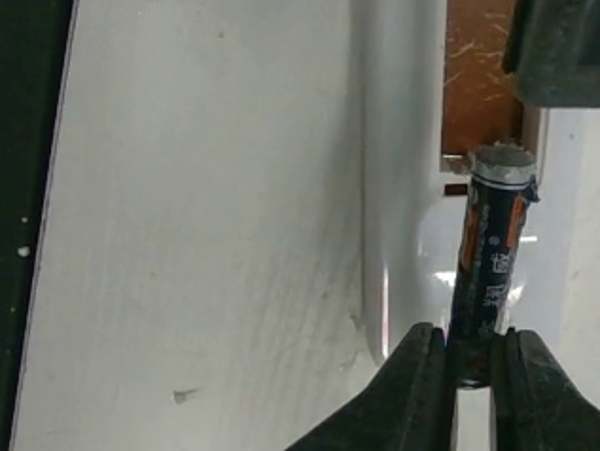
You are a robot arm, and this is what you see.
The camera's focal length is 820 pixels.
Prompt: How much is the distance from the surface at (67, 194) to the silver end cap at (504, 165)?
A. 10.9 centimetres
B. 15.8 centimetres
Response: A. 10.9 centimetres

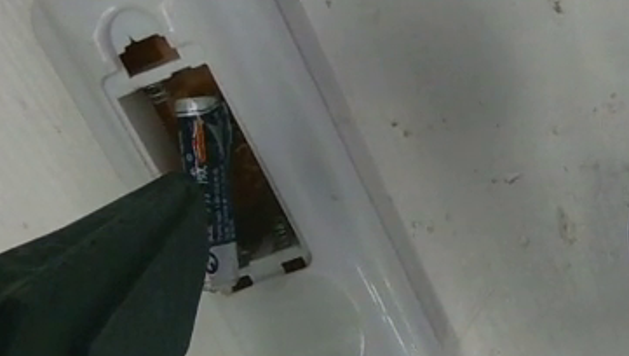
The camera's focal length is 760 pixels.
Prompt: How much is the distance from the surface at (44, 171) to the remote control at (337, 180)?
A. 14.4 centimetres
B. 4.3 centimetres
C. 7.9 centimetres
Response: C. 7.9 centimetres

